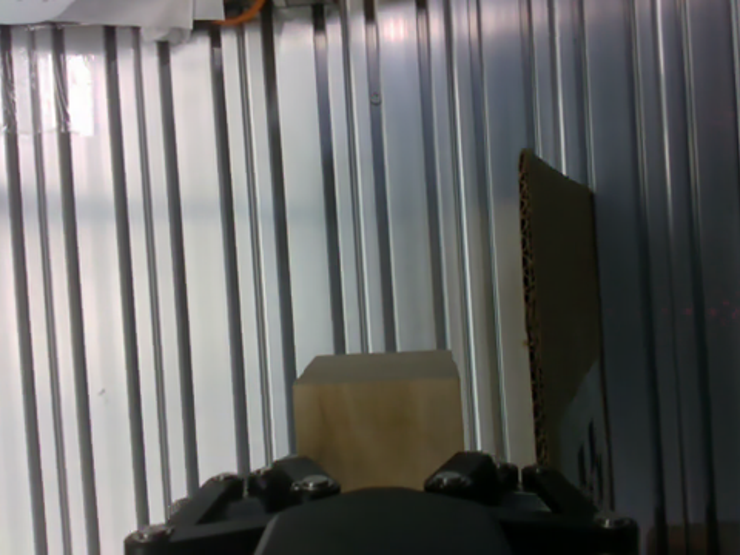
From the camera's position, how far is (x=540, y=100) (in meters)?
0.534

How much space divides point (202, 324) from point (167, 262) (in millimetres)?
55

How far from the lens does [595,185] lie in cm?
53.6

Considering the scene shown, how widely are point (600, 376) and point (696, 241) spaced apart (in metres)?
0.131

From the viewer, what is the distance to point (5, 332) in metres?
0.549

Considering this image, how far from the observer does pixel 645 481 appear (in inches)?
21.28

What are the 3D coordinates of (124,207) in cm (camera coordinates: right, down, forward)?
(-18.9, -5.4, 54.5)

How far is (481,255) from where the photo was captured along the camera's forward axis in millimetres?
538

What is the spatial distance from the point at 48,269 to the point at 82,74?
0.151 m

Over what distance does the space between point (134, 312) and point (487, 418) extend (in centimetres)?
28.6

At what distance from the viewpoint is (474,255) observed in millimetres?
538

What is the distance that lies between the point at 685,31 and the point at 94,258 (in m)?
0.488

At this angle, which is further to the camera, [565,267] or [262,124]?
[262,124]

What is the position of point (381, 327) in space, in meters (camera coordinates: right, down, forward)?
(0.009, 0.039, 0.542)

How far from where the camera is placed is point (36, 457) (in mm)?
551

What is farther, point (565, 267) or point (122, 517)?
point (122, 517)

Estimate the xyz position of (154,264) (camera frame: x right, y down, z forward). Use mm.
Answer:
(-166, -10, 545)

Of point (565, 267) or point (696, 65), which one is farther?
point (696, 65)

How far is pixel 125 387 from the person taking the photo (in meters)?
0.548

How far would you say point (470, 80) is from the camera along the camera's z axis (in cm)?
53.6

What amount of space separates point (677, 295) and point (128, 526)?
18.21 inches
